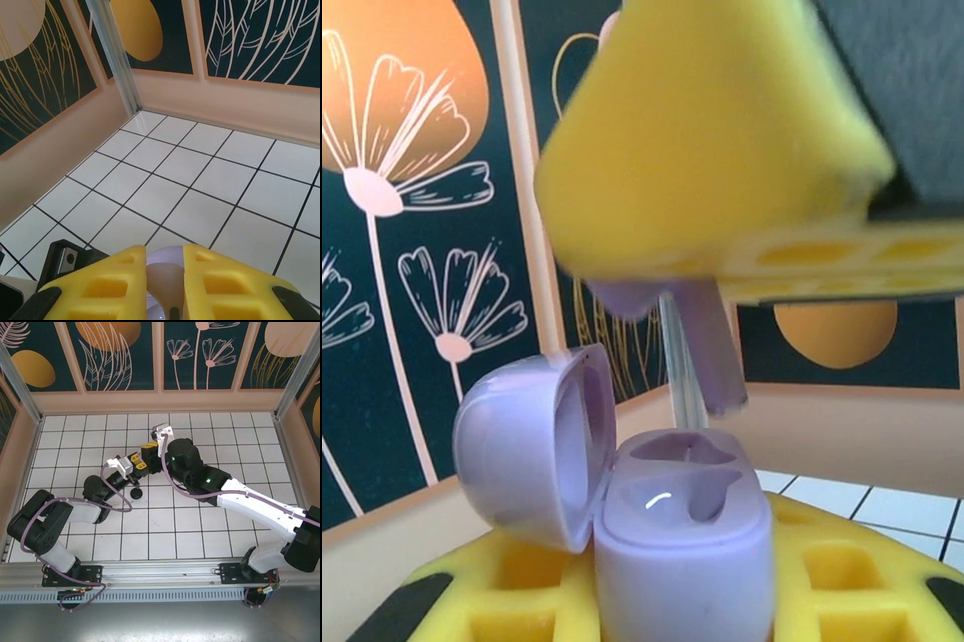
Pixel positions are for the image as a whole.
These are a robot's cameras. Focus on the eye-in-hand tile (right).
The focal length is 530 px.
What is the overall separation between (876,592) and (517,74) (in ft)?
2.335

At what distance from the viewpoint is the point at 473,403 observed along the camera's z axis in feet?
0.213

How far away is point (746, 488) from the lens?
66mm

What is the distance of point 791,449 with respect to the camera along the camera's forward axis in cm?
79.0

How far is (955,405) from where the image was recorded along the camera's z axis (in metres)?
0.639

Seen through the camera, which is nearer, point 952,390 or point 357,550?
point 357,550

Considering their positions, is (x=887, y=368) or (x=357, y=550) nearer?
(x=357, y=550)

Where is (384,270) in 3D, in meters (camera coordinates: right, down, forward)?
(-0.250, -0.049, 0.530)

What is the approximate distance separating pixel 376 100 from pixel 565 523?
0.580m

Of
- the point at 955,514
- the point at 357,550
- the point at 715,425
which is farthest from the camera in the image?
the point at 715,425

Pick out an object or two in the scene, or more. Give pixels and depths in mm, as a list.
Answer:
- open lilac charging case (684, 535): 56 mm
- lilac earbud (709, 350): 69 mm

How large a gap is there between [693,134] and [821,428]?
0.774 meters

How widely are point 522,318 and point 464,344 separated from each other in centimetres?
8.4

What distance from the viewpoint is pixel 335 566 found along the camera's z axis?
486mm

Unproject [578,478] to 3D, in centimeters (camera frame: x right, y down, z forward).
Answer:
(-0.8, 2.0, 6.9)

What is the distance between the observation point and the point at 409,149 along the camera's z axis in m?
0.554

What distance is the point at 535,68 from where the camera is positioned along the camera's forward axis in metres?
0.681

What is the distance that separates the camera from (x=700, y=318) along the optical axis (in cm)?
6.8
